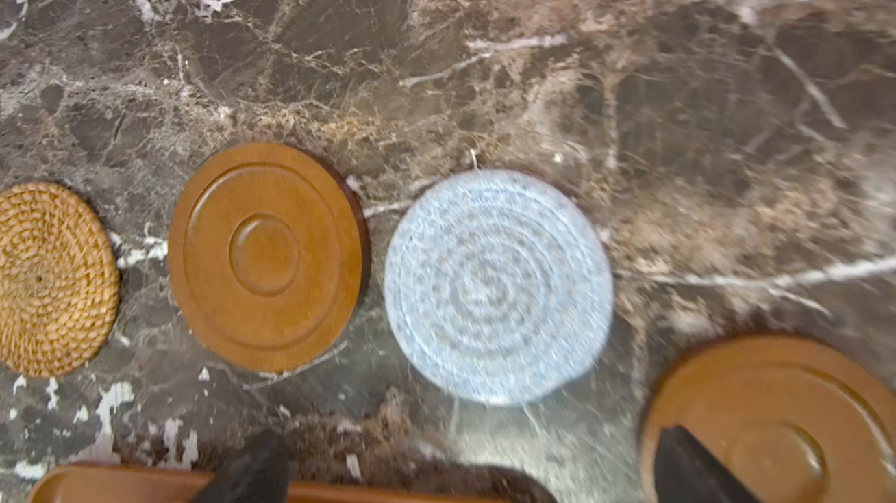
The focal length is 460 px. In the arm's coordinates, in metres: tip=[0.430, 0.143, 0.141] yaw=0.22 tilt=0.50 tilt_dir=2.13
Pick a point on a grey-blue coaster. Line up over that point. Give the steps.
Grey-blue coaster: pixel (496, 263)
Spot straight below the gripper: (515, 309)
Offset right in the picture ≈ -0.009 m
Offset up in the picture ≈ 0.019 m
Picture right, in the arm's axes = (cos(yaw), sin(yaw)) = (cos(0.22), sin(0.22)) = (0.976, 0.218)
Picture up, in the arm's axes = (-sin(yaw), cos(yaw)) = (-0.218, 0.976)
Move = offset right · picture right + offset up · picture up = -0.009 · (0.976, 0.218) + 0.019 · (-0.218, 0.976) = (-0.013, 0.017) m
Goal = tip + move = (0.430, 0.143) + (-0.013, 0.017) = (0.417, 0.160) m
Length of the move = √((-0.013)² + 0.017²) = 0.021 m
Lined up to begin with (within 0.02 m)? 0.021 ≥ 0.02, so no
